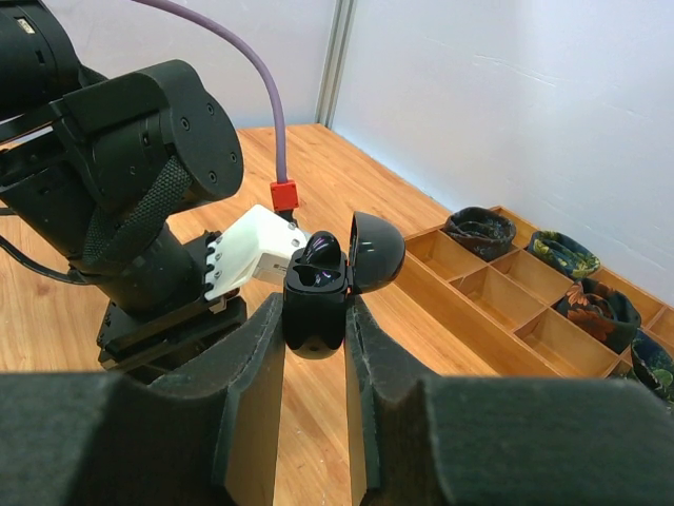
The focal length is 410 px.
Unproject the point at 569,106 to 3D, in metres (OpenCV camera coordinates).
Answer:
(0.327, -0.199, 0.563)

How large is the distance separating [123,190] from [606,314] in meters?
0.503

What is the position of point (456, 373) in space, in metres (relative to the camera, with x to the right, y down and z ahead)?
(0.127, 0.128, 0.423)

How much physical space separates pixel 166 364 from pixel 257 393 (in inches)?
8.41

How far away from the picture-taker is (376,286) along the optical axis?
128 mm

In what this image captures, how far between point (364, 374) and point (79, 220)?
0.193m

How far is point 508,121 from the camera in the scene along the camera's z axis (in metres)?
0.635

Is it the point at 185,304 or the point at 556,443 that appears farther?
the point at 185,304

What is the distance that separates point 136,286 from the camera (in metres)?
0.239

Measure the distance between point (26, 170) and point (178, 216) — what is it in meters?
0.347

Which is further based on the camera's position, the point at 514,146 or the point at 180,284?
the point at 514,146

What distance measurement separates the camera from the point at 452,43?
0.676m

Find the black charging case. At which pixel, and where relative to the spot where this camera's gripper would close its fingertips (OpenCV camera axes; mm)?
(313, 306), offset (0, -3, -26)

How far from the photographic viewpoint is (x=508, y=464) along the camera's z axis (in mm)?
30

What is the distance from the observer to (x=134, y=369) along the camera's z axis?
0.876 ft

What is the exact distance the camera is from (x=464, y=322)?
45.0cm

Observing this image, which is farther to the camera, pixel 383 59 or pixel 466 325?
pixel 383 59

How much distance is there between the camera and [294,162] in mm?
750
